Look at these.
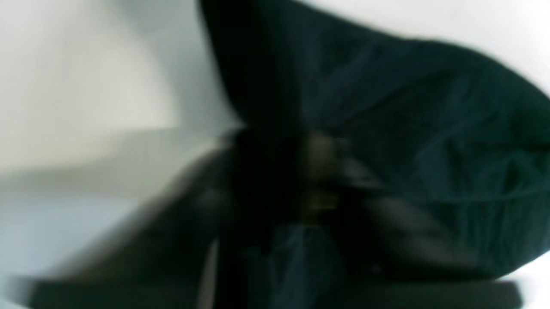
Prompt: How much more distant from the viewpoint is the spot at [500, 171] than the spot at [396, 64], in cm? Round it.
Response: 3 cm

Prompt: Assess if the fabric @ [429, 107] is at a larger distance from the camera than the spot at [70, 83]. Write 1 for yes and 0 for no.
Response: 1

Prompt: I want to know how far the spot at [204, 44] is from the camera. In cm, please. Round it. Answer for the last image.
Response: 11 cm

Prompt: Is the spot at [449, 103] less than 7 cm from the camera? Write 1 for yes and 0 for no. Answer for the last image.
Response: 0

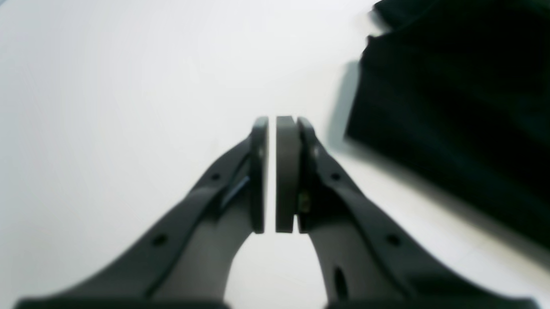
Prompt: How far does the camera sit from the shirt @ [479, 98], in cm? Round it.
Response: 20 cm

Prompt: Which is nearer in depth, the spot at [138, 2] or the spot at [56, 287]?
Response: the spot at [56, 287]

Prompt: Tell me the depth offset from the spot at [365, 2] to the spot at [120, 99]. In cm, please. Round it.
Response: 4 cm

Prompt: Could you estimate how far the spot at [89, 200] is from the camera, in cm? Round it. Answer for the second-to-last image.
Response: 10 cm

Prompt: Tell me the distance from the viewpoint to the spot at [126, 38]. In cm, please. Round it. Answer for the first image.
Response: 10 cm

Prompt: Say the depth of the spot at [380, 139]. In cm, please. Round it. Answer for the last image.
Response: 21 cm

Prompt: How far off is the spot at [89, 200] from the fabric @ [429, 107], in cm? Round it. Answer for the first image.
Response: 19 cm

